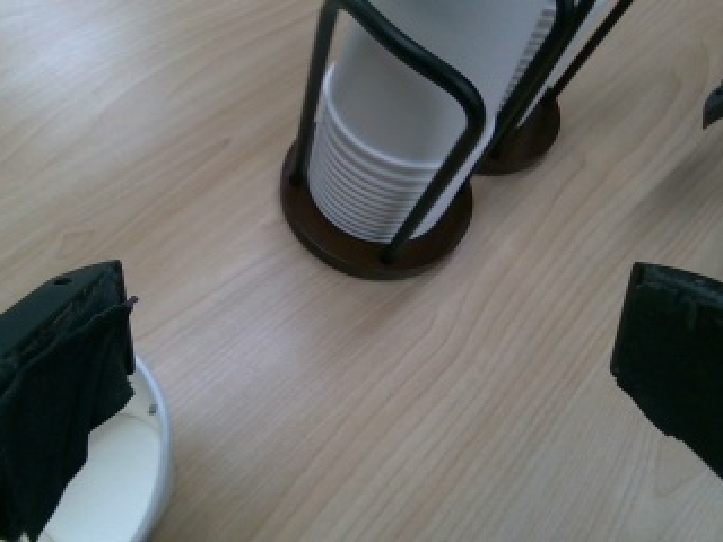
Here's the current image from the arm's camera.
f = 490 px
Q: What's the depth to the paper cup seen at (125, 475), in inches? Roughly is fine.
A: ~8 in
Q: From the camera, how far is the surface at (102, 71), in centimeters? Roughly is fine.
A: ~29 cm
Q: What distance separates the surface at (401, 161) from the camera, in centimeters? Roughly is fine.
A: ~20 cm
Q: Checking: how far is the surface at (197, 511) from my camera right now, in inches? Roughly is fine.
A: ~8 in
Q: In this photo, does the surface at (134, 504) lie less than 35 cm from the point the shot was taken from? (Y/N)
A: Y
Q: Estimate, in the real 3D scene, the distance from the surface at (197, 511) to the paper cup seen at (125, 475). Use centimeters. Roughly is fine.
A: ~3 cm
